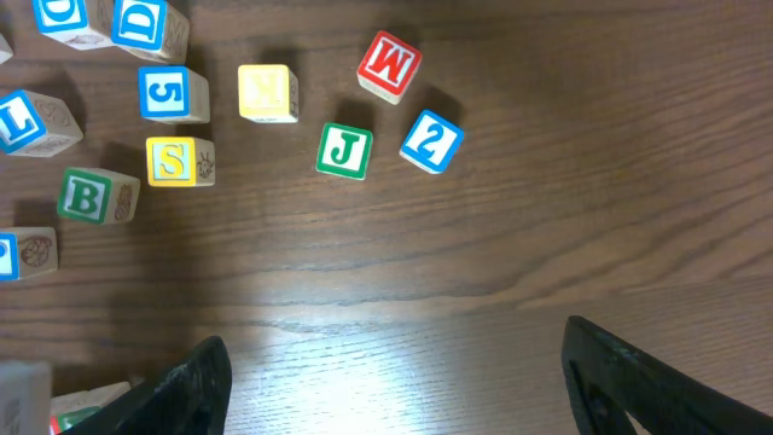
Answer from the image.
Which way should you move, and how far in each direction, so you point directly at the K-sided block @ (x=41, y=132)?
left 20.8 cm, up 1.9 cm
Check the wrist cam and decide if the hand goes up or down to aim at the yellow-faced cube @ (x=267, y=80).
up
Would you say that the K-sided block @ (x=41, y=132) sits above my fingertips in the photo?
yes
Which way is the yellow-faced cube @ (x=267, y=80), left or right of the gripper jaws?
left
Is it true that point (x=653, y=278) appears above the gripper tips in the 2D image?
yes
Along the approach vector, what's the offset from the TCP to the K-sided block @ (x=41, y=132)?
16.2 cm
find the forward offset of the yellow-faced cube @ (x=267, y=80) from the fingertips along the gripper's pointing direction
17.4 cm
